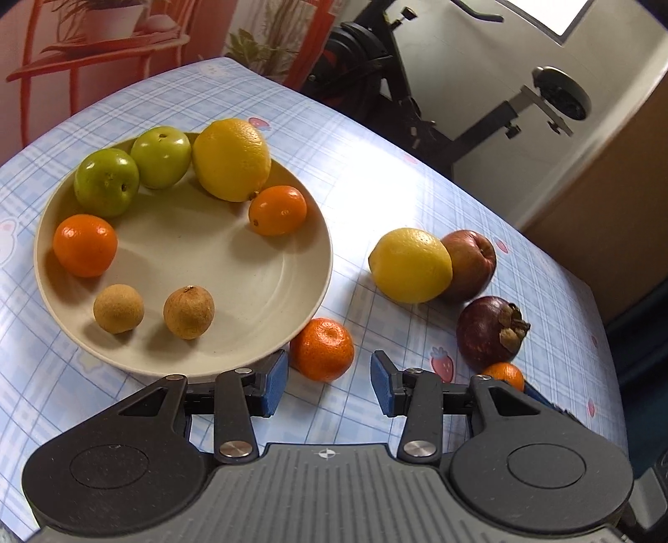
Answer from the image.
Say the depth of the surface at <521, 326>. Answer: 202 millimeters
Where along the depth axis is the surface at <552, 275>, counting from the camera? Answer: 429 millimeters
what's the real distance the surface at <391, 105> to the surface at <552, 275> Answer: 804 millimeters
